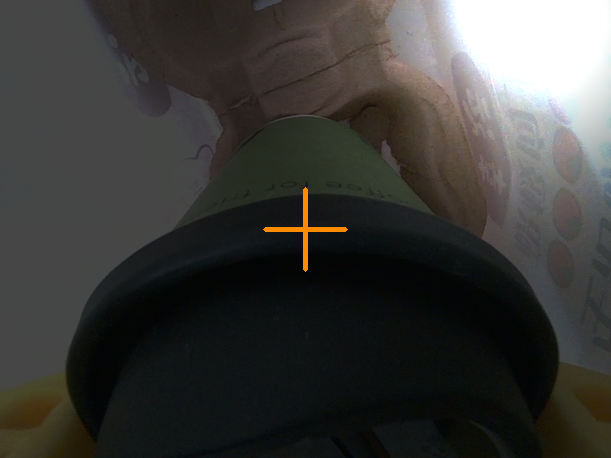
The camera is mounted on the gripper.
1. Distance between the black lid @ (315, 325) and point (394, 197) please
36 mm
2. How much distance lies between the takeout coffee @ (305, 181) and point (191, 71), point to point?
104 mm
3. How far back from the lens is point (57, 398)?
69 mm
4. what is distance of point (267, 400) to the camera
47 mm
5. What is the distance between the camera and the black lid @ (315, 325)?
54 mm
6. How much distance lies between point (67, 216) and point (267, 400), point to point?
222 mm
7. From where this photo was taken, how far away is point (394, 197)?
78 mm
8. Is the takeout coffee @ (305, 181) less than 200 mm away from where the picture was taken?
Yep
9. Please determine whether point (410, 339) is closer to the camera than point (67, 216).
Yep
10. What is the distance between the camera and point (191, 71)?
150 mm
